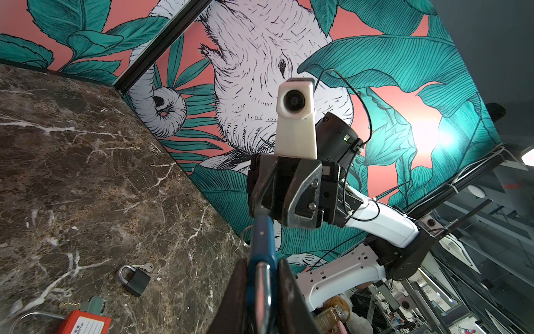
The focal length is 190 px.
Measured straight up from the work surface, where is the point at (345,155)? 38.4 cm.
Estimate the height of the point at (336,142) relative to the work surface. 38.4 cm.
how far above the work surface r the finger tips 28.3 cm.
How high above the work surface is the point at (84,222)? 0.0 cm.
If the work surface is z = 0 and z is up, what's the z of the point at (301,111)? 35.9 cm.
